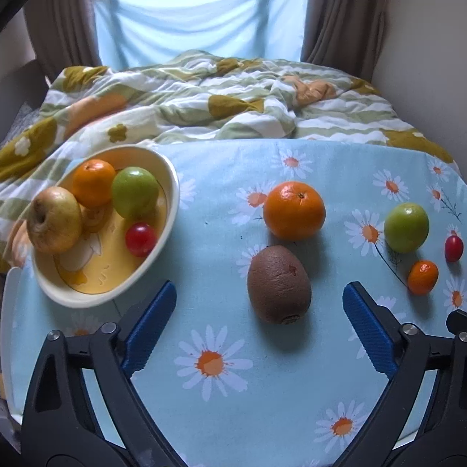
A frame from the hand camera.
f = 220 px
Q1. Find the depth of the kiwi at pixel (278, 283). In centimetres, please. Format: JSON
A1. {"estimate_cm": 15.9}

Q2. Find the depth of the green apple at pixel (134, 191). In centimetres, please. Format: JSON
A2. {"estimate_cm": 17.9}

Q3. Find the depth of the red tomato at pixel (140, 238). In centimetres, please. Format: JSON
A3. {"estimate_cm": 17.4}

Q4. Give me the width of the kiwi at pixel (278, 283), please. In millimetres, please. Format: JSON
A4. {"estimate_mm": 49}

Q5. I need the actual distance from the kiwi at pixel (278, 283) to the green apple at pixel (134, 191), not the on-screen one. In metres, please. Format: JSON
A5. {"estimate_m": 0.149}

